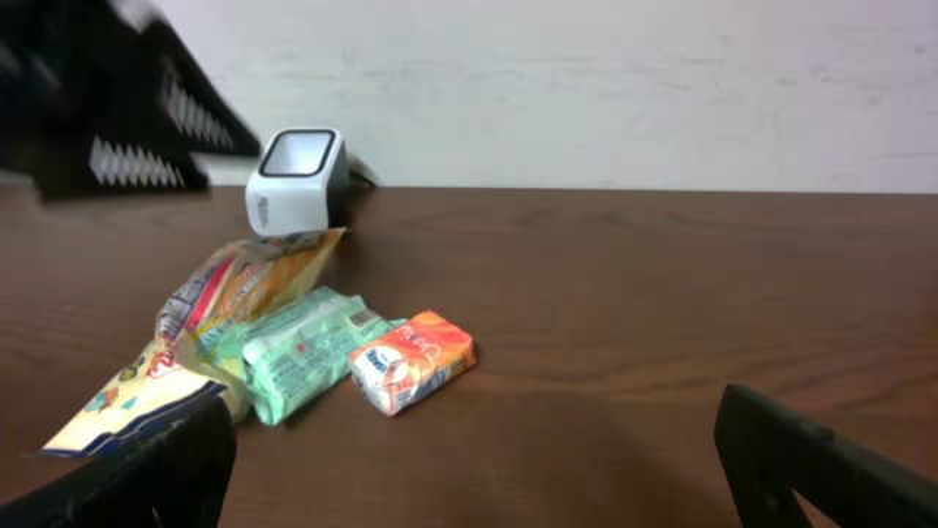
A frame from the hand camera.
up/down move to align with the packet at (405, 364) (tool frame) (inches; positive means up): -4.4
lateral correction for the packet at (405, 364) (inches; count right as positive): -1.5
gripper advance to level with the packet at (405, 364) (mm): 175
